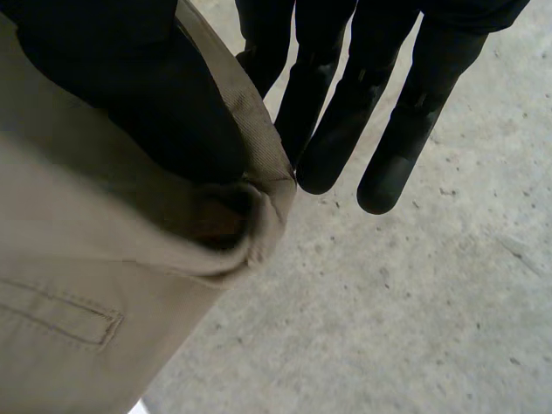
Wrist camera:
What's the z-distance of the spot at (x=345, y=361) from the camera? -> Approx. 49.4 cm
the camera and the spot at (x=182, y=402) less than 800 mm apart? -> Yes
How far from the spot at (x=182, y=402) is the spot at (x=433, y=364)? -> Approx. 36.5 cm
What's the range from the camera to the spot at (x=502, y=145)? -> Approx. 56.5 cm
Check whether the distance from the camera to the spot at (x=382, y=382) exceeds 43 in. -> No
